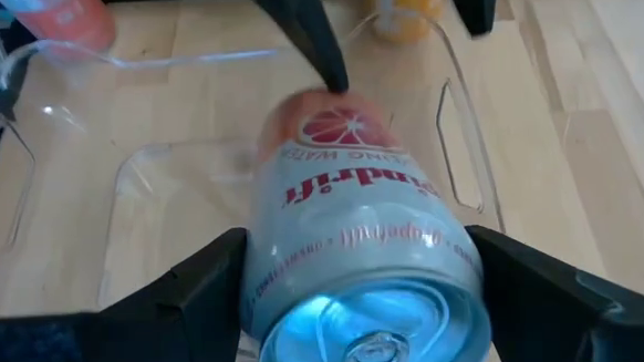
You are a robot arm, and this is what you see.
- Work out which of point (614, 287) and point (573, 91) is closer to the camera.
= point (614, 287)
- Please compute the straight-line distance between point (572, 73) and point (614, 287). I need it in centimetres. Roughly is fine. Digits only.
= 34
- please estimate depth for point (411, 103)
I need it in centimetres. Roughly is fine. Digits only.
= 33
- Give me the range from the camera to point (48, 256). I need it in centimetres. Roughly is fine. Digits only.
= 28
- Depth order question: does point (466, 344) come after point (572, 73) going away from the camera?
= no
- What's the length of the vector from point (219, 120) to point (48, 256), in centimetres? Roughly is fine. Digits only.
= 17
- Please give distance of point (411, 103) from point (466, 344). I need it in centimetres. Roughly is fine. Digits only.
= 27
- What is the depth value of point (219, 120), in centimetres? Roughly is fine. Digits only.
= 33
